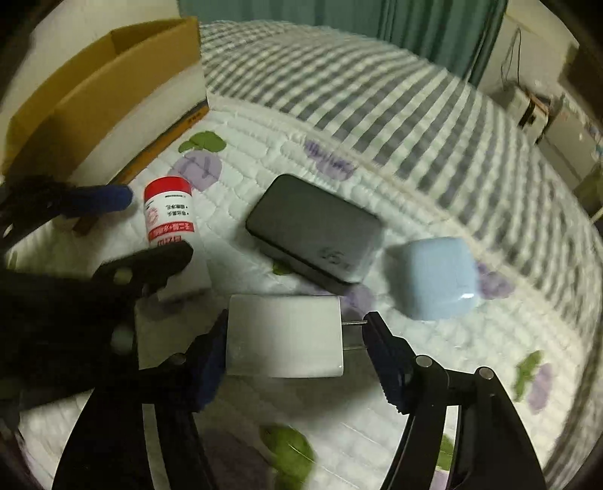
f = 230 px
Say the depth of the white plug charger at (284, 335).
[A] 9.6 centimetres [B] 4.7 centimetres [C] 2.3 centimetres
A
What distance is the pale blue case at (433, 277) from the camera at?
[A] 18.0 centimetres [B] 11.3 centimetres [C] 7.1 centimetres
B
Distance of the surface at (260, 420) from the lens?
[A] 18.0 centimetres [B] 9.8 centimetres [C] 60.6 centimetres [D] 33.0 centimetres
B
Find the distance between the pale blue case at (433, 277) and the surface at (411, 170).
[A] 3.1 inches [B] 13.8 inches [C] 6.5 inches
A
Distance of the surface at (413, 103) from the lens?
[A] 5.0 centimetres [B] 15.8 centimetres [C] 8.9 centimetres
B
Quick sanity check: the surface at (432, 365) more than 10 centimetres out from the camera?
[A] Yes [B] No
B
